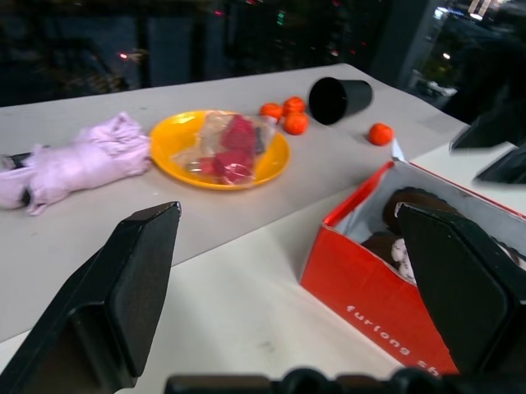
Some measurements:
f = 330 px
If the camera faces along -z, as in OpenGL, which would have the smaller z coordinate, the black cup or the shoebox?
The black cup
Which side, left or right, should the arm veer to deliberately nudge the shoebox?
Right
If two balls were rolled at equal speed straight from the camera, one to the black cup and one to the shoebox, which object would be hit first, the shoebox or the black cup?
The shoebox
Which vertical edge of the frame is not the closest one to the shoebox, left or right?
Left
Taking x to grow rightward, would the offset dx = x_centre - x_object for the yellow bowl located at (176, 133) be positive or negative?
Positive
